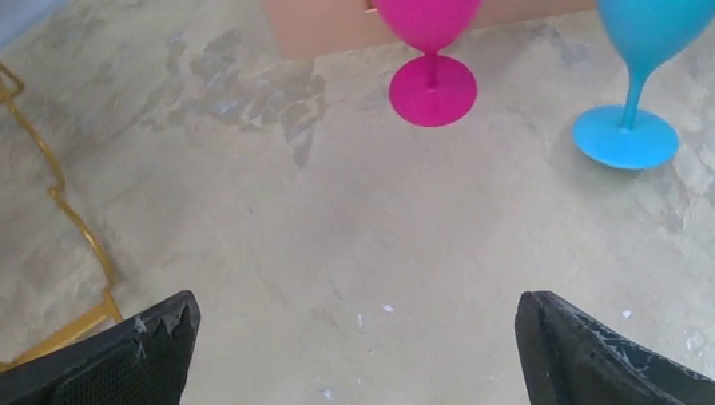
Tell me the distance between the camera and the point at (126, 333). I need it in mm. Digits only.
114

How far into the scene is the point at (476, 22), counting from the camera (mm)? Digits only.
506

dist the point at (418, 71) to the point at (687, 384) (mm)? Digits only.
434

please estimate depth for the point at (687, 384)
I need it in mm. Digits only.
84

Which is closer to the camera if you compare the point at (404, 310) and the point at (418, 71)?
point at (404, 310)

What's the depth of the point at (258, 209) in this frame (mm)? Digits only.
461

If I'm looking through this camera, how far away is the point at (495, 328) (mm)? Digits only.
390

